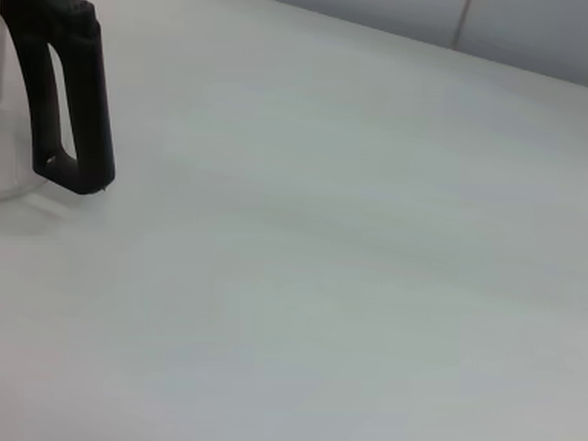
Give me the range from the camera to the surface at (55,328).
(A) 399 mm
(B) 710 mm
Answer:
(A) 399 mm
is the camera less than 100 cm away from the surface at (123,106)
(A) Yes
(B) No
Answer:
(A) Yes
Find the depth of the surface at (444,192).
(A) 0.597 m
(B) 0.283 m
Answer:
(A) 0.597 m
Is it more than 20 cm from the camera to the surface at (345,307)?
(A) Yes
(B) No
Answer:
(A) Yes
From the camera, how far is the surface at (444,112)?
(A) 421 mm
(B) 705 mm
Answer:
(B) 705 mm
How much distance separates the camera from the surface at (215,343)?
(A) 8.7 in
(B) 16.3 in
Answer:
(B) 16.3 in
